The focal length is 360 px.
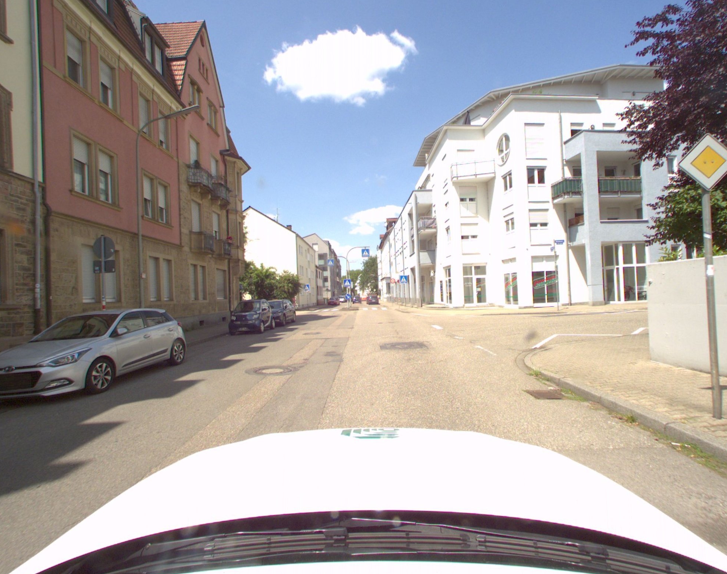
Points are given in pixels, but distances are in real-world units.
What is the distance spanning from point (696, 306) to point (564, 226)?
65.4 ft

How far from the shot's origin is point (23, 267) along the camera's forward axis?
926 centimetres

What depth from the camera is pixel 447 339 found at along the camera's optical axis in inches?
428

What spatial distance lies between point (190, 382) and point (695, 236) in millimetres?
10015

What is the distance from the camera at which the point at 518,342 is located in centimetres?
983

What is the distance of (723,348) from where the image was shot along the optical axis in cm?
501

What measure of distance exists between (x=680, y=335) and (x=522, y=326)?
296 inches

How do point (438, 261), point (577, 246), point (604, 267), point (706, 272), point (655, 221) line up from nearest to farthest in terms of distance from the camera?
1. point (706, 272)
2. point (655, 221)
3. point (604, 267)
4. point (577, 246)
5. point (438, 261)

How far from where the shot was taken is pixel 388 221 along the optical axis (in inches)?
2299

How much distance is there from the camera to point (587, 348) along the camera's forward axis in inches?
320

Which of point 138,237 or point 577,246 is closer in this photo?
point 138,237

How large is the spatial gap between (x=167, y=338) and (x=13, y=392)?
302 cm

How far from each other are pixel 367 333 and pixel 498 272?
15840mm

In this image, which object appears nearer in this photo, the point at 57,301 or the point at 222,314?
the point at 57,301

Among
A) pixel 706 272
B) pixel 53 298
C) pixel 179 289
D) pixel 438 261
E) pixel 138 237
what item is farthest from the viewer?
pixel 438 261

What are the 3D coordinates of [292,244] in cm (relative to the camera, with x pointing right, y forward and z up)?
(-903, 4596, 535)

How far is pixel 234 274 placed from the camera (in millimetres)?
23821

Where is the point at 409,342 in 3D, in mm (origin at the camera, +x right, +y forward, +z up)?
(1385, 10793, -1656)

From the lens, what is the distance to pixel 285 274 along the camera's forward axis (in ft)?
150

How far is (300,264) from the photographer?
1913 inches

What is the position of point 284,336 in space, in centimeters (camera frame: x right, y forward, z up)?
(-307, 1400, -192)

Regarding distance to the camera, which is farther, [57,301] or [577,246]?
[577,246]

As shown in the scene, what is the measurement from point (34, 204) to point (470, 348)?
478 inches
